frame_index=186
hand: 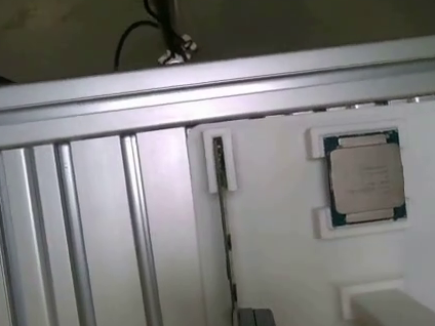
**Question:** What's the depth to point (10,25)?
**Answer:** 42.6 inches.

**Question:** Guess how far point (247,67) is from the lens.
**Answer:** 9.9 inches.

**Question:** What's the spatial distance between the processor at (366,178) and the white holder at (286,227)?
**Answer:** 2.1 inches.

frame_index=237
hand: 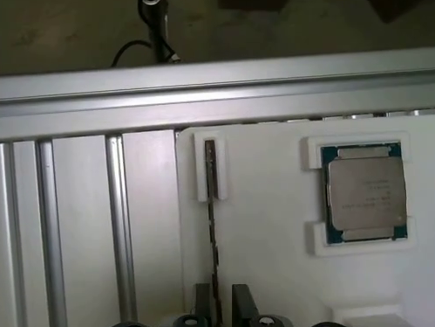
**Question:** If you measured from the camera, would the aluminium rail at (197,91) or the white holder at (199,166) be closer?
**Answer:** The white holder.

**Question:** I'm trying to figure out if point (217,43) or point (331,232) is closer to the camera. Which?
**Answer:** Point (331,232).

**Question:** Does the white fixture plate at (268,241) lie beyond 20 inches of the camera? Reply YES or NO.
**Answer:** NO.

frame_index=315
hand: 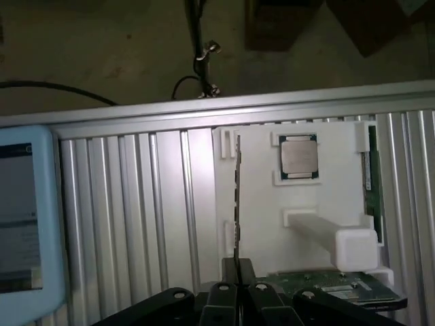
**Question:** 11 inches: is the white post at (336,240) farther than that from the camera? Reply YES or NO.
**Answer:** NO.

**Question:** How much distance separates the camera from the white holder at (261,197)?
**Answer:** 12.8 inches.

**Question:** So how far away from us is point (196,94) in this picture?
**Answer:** 47.0 inches.

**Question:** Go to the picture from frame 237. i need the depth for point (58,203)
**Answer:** 7.5 inches.

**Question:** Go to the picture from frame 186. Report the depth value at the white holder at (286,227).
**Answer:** 9.5 inches.

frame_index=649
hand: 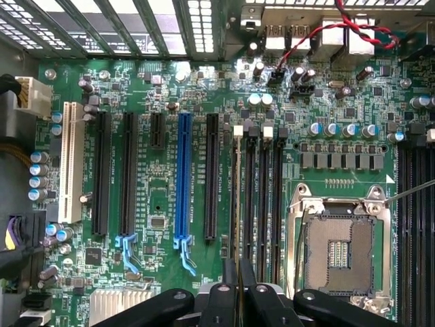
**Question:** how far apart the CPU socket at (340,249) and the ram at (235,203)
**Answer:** 3.3 inches.

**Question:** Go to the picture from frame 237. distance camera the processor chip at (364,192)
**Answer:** 7.5 inches.

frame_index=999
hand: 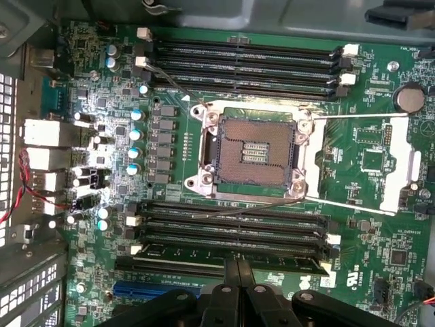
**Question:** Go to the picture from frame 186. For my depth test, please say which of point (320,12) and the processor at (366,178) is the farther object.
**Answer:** Point (320,12).

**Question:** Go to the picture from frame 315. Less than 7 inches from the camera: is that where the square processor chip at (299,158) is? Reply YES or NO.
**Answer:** NO.

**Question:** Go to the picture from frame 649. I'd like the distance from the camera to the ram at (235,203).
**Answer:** 7.8 inches.

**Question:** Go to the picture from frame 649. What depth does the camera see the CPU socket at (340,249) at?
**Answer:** 7.8 inches.

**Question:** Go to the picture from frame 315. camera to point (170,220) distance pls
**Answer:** 13.1 inches.

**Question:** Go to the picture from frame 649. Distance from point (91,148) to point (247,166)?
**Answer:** 4.7 inches.

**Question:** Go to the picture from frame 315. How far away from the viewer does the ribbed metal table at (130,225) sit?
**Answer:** 13.1 inches.

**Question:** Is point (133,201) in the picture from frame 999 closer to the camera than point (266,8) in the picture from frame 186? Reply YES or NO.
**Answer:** YES.

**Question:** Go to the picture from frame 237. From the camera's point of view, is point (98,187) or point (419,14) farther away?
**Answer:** Point (419,14).

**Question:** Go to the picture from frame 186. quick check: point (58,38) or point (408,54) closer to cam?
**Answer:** Point (408,54).

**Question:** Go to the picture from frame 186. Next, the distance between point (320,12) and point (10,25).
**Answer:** 33.3 inches.

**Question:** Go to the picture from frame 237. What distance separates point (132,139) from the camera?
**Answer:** 7.7 inches.

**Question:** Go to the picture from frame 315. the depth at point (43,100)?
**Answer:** 46.6 inches.

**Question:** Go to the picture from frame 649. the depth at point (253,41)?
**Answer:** 7.9 inches.

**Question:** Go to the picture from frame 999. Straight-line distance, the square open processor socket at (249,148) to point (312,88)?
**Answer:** 2.6 inches.

